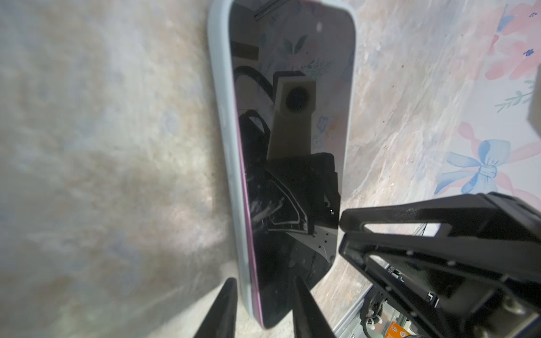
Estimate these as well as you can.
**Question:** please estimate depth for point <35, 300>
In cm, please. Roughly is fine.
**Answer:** ~5 centimetres

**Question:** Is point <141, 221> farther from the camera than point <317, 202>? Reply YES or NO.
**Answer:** NO

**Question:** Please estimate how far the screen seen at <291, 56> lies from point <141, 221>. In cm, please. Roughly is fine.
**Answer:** ~8 centimetres

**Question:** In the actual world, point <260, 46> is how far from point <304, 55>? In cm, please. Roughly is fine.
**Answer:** ~2 centimetres

